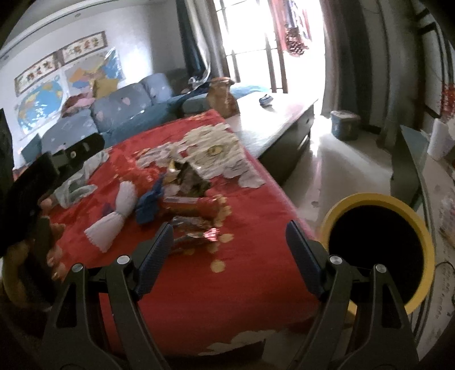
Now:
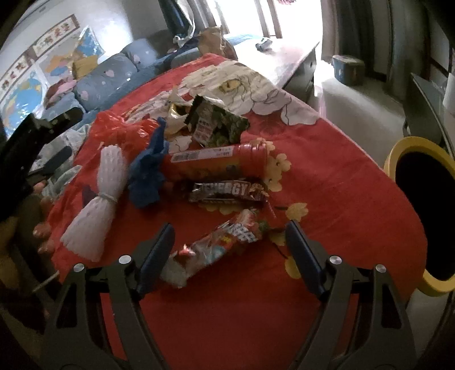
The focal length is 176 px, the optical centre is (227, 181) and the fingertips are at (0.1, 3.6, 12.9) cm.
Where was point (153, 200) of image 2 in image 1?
[150, 220]
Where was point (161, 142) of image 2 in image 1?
[159, 188]
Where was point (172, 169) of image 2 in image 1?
[163, 205]
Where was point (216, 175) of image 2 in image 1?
[186, 213]
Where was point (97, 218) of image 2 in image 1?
[113, 224]
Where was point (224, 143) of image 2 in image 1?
[197, 194]
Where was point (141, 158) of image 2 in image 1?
[147, 196]
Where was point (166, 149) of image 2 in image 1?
[162, 192]
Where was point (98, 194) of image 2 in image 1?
[115, 210]
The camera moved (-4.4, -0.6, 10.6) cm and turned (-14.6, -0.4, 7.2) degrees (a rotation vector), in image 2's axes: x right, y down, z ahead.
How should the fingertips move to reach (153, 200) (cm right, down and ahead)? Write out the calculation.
Same point in image 1: (150, 220)
Lens distortion: too large to triangulate
Estimated depth ≈ 14.6 cm
Right of the camera ≈ -6.6 cm
Down from the camera ≈ 1.7 cm
From the fingertips = (right, down, depth) − fingertips = (-6.6, 1.7, 14.6) − (0.1, 3.6, 12.9) = (-6.7, -1.9, 1.7) cm
Would closing now pinch that exact spot? no
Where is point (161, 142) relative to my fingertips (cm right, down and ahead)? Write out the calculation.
Same point in image 1: (159, 188)
Lens distortion: small
Without the rotation = (159, 188) rotated by (14.6, 0.4, -7.2) degrees = (158, 151)
Disparity in y = 151 − 142 = 9 px, too small to triangulate
Estimated depth ≈ 15.4 cm
Right of the camera ≈ -6.3 cm
Down from the camera ≈ -3.7 cm
From the fingertips = (right, down, depth) − fingertips = (-6.3, -3.7, 15.4) − (0.1, 3.6, 12.9) = (-6.4, -7.3, 2.5) cm
Would closing now pinch that exact spot? no
